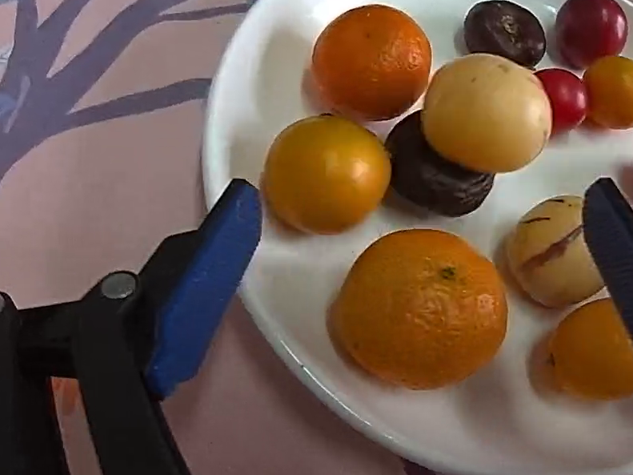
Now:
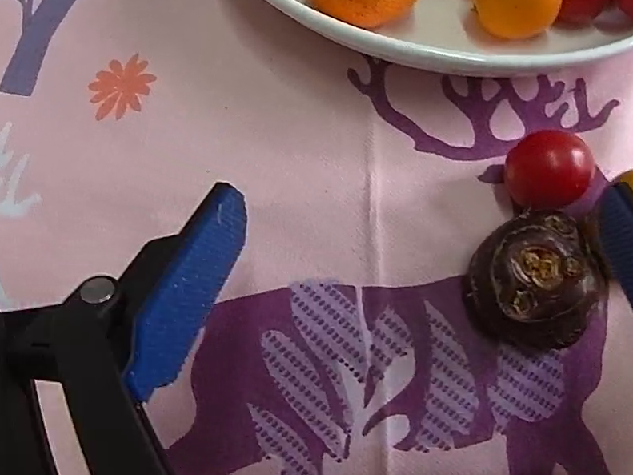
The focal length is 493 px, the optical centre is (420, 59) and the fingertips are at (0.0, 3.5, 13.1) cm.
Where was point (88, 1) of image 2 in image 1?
[25, 178]
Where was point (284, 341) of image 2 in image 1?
out of view
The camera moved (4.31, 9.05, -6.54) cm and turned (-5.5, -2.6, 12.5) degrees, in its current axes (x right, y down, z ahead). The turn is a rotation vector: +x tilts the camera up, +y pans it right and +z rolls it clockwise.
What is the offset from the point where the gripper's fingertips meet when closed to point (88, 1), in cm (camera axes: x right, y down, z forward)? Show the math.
Same point in image 1: (25, 178)
Lens distortion: too large to triangulate
Depth ≈ 20.8 cm
Right of the camera ≈ -16.9 cm
Down from the camera ≈ -3.0 cm
From the fingertips = (right, down, depth) - fingertips = (-16.9, -3.0, 20.8) - (0.0, 3.5, 13.1) = (-16.9, -6.5, 7.7) cm
Between the fingers? no
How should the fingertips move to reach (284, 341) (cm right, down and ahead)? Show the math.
Same point in image 1: out of view, so can't triangulate
Depth ≈ 12.7 cm
Right of the camera ≈ -4.1 cm
Down from the camera ≈ 8.5 cm
From the fingertips = (right, down, depth) - fingertips = (-4.1, 8.5, 12.7) - (0.0, 3.5, 13.1) = (-4.1, 5.0, -0.4) cm
Between the fingers? no
